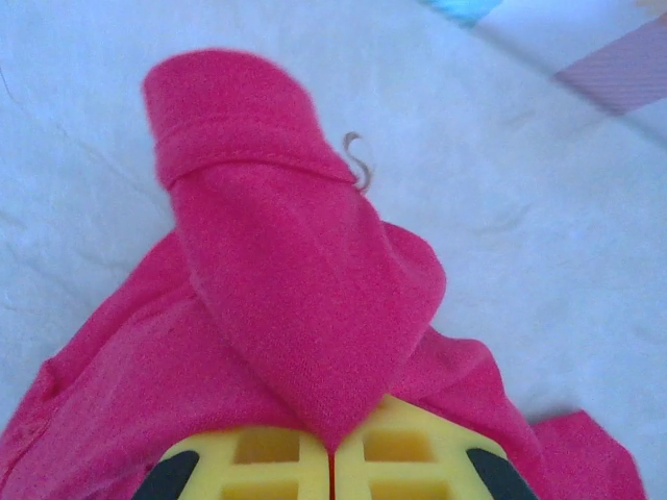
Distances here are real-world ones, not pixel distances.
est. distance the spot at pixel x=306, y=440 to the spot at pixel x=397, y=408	1.9 centimeters
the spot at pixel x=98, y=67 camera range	21.0 centimeters
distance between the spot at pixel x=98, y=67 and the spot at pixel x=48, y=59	2.2 centimeters
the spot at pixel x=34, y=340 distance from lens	19.2 centimeters
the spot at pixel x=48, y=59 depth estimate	20.1 centimeters
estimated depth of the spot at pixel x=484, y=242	30.0 centimeters
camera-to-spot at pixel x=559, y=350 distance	32.1 centimeters
